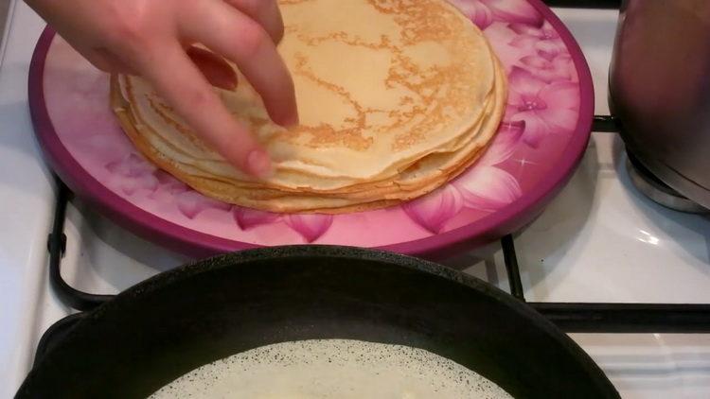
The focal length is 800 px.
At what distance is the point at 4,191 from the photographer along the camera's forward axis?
667 mm

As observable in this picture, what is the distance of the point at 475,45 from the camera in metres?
0.76

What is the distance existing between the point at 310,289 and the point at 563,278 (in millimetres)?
260

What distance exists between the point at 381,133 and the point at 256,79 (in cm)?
14

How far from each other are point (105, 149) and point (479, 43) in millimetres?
357

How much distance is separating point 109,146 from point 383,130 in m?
0.23

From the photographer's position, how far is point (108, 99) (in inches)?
28.6

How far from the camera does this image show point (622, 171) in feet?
2.56

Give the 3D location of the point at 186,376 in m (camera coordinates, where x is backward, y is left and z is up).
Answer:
(-0.54, 0.11, -0.12)

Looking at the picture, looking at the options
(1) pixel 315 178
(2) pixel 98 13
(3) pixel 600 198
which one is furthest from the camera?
(3) pixel 600 198

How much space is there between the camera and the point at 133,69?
22.9 inches

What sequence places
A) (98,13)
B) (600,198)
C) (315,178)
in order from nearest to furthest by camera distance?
(98,13), (315,178), (600,198)

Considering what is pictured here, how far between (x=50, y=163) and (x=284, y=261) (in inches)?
10.8

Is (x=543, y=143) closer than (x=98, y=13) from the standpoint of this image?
No

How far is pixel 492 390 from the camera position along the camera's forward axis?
0.53 m

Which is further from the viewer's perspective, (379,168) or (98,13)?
(379,168)

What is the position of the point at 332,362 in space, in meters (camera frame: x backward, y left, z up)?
(-0.55, 0.02, -0.11)

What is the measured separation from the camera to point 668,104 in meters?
0.63

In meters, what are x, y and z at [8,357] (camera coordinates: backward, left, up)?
(-0.56, 0.24, -0.11)

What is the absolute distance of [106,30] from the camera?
55cm

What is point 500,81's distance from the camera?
2.44 ft

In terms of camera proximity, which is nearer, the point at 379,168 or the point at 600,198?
the point at 379,168

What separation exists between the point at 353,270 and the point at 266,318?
83 mm
